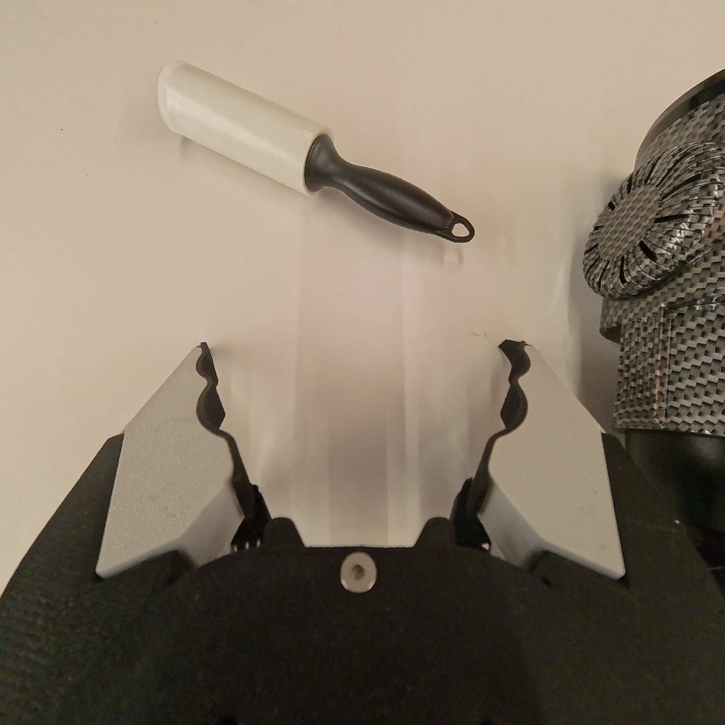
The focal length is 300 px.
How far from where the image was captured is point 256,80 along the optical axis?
0.560ft

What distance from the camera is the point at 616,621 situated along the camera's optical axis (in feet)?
0.156

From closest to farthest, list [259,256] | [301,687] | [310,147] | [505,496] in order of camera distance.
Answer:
[301,687] → [505,496] → [310,147] → [259,256]

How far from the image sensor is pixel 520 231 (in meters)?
0.154

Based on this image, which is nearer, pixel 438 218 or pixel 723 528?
pixel 723 528

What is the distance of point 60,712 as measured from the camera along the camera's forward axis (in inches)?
1.50

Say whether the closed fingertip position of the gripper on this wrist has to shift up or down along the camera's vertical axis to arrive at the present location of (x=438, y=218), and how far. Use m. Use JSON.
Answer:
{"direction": "up", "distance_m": 0.048}

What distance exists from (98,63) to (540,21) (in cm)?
25.4

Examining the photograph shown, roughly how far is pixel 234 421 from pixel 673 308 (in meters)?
0.172

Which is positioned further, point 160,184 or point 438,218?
point 160,184

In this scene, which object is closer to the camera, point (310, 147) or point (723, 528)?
point (723, 528)

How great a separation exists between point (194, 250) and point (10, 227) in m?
0.097

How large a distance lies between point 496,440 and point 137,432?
9.3 centimetres

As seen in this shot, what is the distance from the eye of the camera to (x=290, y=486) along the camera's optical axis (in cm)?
13.5

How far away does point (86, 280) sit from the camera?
152mm

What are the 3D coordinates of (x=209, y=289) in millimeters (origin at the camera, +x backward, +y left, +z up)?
(-151, 76, 36)

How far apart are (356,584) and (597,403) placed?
140 millimetres

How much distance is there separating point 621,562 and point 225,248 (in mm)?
179

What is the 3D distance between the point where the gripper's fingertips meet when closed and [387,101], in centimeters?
13.0

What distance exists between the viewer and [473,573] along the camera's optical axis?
0.162 ft

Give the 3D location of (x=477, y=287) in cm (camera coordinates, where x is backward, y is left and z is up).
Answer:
(-14.9, -5.7, 3.7)

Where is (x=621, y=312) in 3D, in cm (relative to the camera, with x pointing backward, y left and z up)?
(-12.0, -10.3, 2.0)

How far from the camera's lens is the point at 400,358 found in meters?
0.144

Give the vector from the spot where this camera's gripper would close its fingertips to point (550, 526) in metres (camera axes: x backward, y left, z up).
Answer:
(0.092, -0.037, -0.047)

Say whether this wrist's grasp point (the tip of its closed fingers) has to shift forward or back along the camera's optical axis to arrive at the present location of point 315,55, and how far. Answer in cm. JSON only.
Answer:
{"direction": "forward", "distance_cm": 2.1}

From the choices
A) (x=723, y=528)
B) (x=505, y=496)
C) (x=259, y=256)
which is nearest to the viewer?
(x=505, y=496)

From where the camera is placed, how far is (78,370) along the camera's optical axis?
14.4cm
